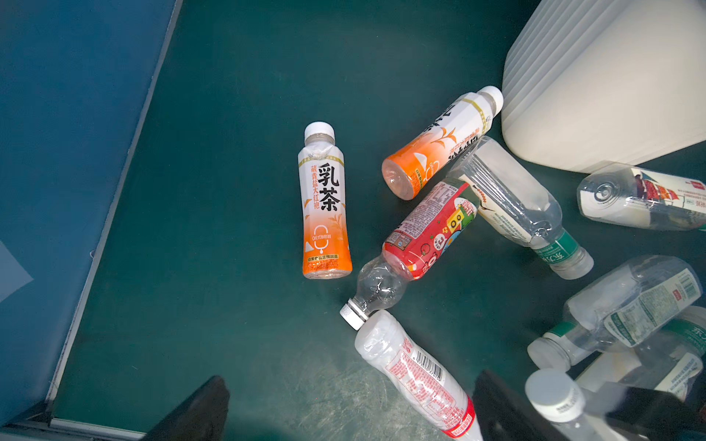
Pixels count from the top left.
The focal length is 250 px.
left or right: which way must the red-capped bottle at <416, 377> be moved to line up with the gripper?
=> left
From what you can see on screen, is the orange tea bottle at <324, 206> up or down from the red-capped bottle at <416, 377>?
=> up
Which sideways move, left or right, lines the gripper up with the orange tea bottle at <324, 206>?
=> left
